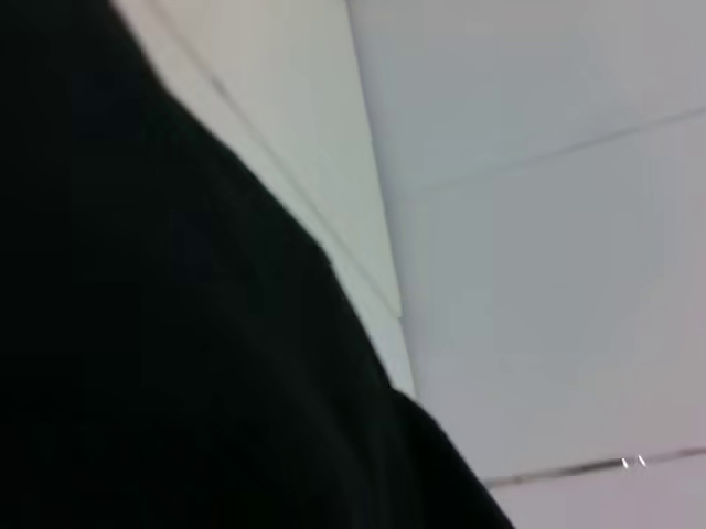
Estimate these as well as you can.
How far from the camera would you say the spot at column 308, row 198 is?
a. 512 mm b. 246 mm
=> a
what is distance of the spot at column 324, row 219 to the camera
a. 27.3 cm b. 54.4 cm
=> b
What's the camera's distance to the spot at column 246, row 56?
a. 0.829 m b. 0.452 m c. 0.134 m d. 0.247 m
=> b
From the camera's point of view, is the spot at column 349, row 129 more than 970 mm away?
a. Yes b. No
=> b
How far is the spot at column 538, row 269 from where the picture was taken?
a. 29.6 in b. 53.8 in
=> a
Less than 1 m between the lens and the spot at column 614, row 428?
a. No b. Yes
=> b
